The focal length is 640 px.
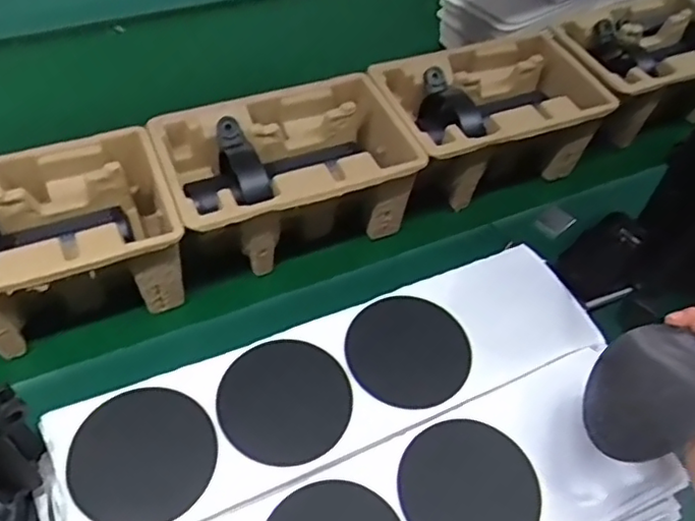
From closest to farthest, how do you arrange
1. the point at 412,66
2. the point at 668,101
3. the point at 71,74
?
the point at 412,66 < the point at 668,101 < the point at 71,74

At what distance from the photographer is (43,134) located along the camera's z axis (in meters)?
0.942

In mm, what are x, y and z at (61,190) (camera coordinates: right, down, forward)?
(-251, -61, 560)

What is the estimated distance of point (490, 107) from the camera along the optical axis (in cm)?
67.2

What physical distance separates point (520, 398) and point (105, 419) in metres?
0.296

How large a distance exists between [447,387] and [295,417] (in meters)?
0.113

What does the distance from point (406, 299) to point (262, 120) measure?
24.1 cm

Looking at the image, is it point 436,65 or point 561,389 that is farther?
point 436,65

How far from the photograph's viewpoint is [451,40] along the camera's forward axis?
2.715ft

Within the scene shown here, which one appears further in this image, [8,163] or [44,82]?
[44,82]

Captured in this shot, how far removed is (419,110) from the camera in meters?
0.657

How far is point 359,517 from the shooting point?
0.412 metres

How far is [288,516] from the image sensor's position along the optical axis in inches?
16.15

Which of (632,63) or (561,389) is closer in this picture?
(561,389)

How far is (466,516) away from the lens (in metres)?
0.412

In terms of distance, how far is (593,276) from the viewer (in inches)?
27.55

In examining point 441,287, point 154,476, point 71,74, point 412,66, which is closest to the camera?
point 154,476

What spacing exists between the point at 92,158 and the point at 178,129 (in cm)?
8.0

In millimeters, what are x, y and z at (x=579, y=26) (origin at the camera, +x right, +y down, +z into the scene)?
(259, -261, 711)

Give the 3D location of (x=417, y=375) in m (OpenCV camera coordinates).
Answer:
(0.052, 0.085, 0.470)

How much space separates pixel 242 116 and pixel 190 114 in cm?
4.8

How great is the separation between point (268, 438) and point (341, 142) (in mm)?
308

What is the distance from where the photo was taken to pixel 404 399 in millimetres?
457
